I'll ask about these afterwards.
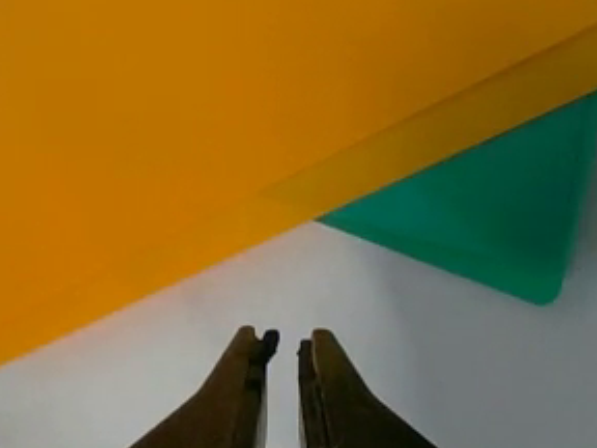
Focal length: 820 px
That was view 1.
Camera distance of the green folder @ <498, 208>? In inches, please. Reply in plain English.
I'd say 7.0 inches.

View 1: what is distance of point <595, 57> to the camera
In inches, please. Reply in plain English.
Somewhere near 6.3 inches.

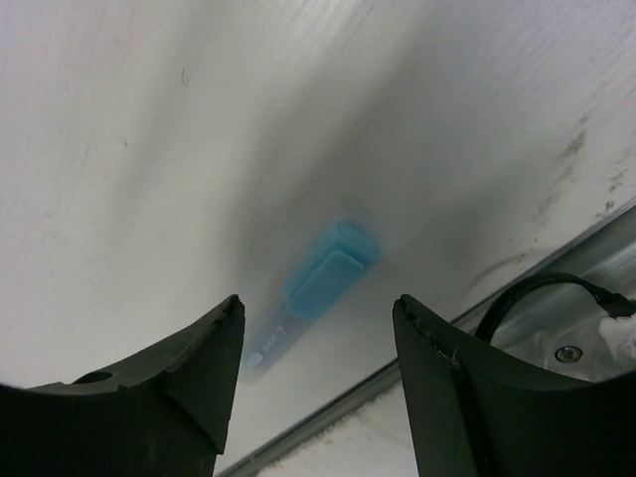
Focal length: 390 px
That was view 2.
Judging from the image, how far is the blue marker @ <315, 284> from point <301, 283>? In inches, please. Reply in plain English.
Estimated: 0.3 inches.

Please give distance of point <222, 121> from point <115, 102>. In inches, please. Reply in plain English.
1.6 inches or so.

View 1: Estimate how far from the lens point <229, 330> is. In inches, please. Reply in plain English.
Roughly 9.6 inches.

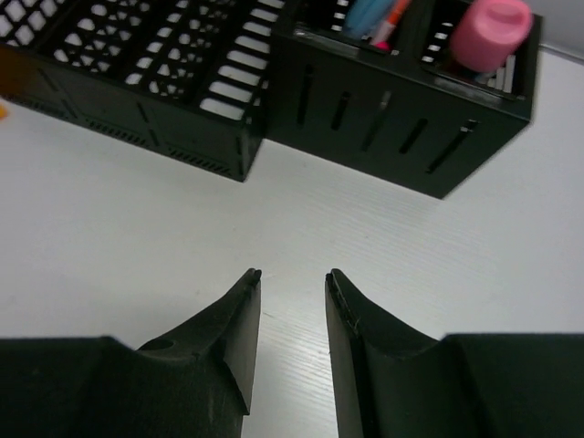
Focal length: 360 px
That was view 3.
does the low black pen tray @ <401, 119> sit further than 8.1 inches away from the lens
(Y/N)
Y

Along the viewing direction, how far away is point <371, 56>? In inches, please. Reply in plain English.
Approximately 9.4 inches.

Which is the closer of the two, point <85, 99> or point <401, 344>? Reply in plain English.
Point <401, 344> is nearer the lens.

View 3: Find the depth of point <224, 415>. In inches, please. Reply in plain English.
Depth: 3.1 inches.

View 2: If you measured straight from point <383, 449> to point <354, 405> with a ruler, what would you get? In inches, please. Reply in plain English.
It's about 1.6 inches.

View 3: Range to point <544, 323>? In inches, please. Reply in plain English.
Approximately 12.6 inches.

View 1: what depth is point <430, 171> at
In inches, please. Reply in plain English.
It's 7.2 inches away.

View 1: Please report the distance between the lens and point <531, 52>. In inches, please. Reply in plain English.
6.5 inches, roughly.

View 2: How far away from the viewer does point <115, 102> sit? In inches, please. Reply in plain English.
It's about 5.6 inches away.

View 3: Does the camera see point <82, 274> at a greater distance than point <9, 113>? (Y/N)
N

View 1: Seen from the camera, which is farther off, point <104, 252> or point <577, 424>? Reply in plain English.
It would be point <104, 252>.

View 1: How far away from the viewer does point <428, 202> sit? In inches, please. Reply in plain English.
Around 7.3 inches.

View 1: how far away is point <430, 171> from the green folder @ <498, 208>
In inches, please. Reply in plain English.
It comes to 0.7 inches.

